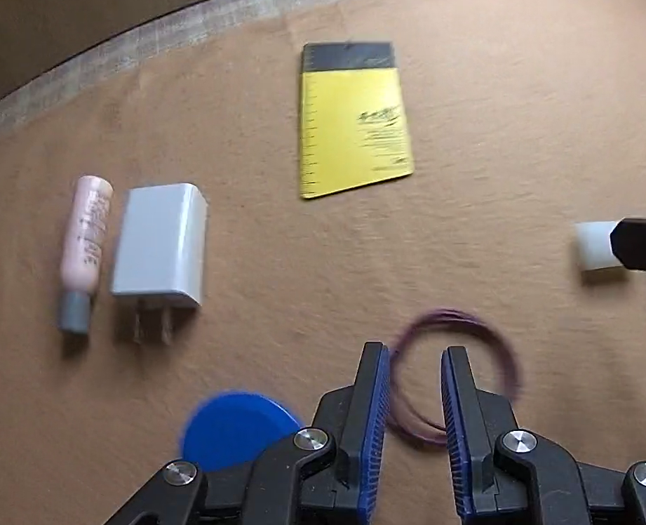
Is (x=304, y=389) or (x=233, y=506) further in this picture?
(x=304, y=389)

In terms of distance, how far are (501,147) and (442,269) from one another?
2.74 inches

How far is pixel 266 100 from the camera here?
0.211 metres

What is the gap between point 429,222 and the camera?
0.577 ft

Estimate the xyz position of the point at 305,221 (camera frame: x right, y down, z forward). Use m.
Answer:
(-0.008, -0.017, 0.182)

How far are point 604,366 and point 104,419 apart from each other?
8.28 inches

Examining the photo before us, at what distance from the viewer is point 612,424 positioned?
13.5cm

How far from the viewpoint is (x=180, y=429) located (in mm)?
157

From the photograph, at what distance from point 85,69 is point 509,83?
27.6cm

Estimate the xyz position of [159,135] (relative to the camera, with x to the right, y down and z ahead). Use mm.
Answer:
(-89, -65, 211)

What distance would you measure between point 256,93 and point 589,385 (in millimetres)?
210

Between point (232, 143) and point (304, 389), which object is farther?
point (232, 143)

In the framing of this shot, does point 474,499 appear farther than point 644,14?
No

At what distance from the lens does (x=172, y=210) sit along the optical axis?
16.6 centimetres

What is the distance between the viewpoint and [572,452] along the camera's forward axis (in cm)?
13.4

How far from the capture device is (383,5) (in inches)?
9.09

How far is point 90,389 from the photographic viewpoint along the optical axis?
16.6cm
